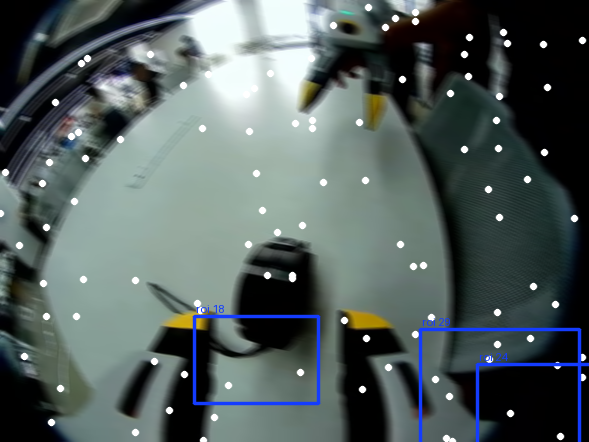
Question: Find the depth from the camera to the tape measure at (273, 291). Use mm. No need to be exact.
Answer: 117 millimetres

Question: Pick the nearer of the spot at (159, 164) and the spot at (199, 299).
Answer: the spot at (199, 299)

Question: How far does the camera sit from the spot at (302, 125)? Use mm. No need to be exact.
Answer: 369 millimetres

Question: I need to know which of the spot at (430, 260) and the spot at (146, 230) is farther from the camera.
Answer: the spot at (146, 230)

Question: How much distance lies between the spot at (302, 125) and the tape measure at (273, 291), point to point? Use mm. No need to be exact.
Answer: 354 millimetres

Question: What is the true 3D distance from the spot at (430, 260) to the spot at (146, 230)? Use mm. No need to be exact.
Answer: 422 millimetres

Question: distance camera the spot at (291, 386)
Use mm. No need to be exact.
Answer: 141 millimetres

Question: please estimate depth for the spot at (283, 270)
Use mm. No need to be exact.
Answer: 125 millimetres

